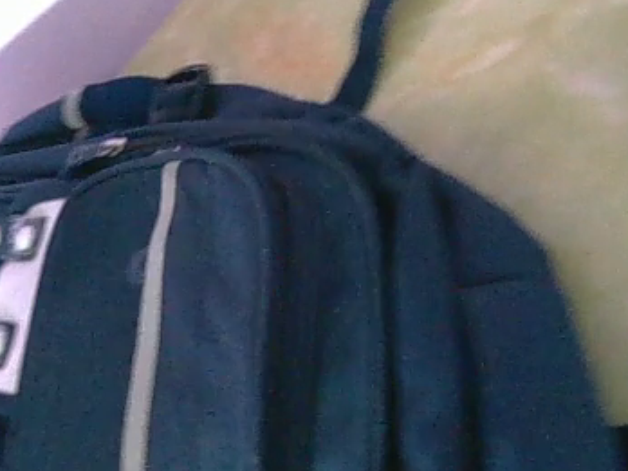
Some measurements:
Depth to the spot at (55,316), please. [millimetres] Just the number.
326
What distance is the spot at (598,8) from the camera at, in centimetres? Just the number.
28.1
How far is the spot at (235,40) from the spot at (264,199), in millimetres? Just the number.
228
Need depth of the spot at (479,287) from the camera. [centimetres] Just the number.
21.7
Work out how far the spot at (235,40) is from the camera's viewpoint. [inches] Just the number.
17.5
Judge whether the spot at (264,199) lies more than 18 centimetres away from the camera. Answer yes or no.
Yes.
